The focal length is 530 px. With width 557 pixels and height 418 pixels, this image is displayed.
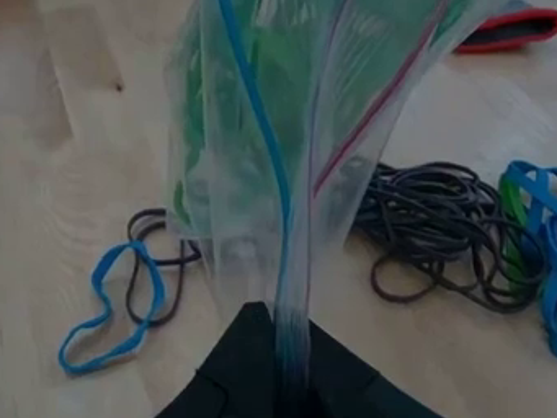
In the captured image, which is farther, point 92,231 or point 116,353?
point 92,231

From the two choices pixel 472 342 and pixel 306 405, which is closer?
pixel 306 405

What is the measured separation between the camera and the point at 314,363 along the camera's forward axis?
0.251ft

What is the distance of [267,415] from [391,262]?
0.746 feet

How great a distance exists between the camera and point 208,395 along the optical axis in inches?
2.59

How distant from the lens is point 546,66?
419 millimetres

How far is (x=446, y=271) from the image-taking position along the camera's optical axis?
11.00 inches

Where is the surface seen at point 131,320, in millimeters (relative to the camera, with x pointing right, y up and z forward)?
(-70, -53, 243)

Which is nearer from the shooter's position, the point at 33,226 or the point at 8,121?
the point at 33,226

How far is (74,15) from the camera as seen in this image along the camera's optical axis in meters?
0.415

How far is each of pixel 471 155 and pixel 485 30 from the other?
0.411 ft

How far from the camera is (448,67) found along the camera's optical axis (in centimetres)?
40.8

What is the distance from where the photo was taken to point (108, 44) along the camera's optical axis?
15.39 inches

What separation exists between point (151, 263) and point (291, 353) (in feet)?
0.617

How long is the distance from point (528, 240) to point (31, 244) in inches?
10.10

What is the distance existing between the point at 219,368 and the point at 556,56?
0.436m

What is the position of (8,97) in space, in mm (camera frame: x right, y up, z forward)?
(-182, 76, 343)

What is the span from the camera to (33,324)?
0.772 feet

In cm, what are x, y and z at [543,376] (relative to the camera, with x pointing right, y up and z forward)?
(11.8, -7.6, 24.8)

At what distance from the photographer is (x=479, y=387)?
241 mm

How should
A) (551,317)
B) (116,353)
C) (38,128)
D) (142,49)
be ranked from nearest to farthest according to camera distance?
(116,353) → (551,317) → (38,128) → (142,49)

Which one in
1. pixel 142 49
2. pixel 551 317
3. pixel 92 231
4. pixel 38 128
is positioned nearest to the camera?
pixel 551 317

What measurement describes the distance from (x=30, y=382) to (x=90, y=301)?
0.154ft
